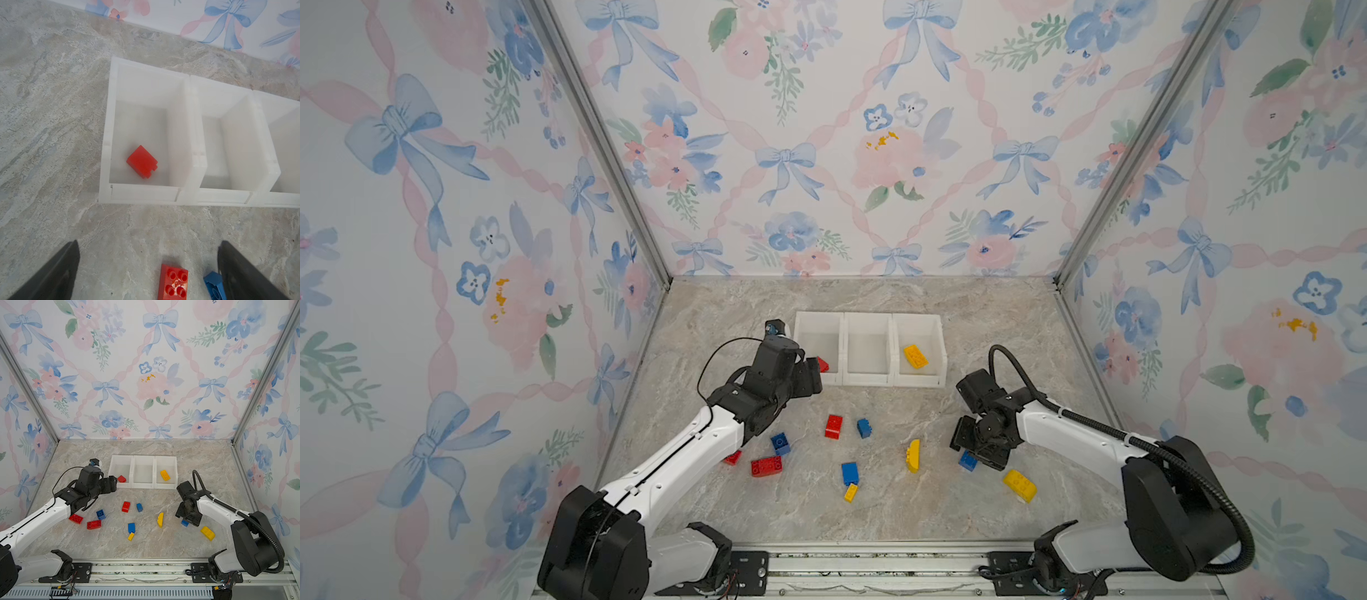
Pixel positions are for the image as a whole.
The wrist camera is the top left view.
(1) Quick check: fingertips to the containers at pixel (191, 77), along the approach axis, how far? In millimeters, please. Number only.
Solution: 222
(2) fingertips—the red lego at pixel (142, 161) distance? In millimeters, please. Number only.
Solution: 170
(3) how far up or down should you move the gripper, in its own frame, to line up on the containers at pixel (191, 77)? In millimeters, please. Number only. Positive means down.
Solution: -69
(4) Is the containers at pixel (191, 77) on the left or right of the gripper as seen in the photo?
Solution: right
